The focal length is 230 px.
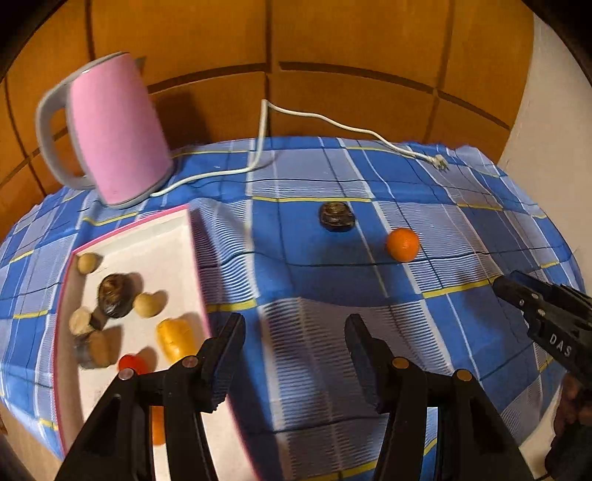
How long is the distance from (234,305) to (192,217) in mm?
140

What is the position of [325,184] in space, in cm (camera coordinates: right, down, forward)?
(4.6, -11.0, 32.5)

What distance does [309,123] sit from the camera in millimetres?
424

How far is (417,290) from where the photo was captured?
217 mm

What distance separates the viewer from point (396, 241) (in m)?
0.225

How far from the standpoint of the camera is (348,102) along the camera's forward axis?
0.391m

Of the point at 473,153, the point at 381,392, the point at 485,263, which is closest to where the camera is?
the point at 381,392

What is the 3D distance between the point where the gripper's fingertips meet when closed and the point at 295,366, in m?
0.061

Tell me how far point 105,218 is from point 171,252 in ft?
0.603

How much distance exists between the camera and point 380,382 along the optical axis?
0.224ft

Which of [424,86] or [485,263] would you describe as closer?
[485,263]

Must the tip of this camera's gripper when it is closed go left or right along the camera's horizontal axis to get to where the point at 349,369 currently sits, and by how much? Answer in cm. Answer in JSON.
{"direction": "right", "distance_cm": 4.0}

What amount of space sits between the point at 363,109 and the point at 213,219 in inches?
15.95

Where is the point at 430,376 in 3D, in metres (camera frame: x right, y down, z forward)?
(0.053, 0.046, 0.068)

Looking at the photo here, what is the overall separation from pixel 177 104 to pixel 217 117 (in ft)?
0.310

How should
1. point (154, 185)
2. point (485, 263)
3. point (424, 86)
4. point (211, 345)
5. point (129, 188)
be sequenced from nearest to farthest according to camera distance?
1. point (211, 345)
2. point (485, 263)
3. point (129, 188)
4. point (154, 185)
5. point (424, 86)

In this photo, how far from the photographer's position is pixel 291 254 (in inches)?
9.32

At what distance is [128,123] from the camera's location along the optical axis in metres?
0.208

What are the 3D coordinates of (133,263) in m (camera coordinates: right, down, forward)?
(-0.189, 0.007, 0.220)

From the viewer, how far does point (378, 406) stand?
0.210 feet

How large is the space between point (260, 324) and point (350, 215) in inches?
6.22

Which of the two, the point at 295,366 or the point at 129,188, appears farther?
the point at 129,188

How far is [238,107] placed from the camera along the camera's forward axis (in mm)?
378

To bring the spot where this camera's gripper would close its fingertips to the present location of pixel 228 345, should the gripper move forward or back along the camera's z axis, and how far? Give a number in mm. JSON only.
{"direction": "back", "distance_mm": 42}

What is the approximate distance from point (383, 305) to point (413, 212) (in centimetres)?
17.0

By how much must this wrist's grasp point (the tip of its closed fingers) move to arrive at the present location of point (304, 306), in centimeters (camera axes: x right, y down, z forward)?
(0.8, 0.3, 4.3)

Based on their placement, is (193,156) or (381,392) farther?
(193,156)
